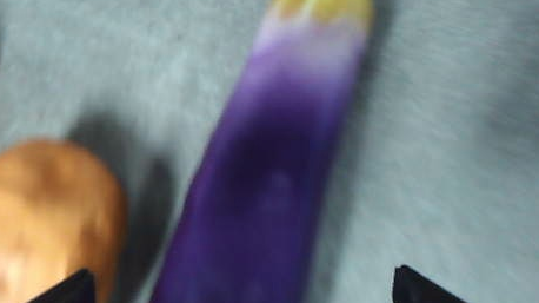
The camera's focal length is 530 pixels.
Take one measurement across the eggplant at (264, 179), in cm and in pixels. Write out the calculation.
Physical span ≈ 4.1 cm
Edge pixels: (200, 164), (322, 194)
Span in the image = sqrt((322 - 200)^2 + (194 - 164)^2) = 126 px
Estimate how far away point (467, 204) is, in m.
0.173
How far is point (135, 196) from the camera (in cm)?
20.5
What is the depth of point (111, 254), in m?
0.187
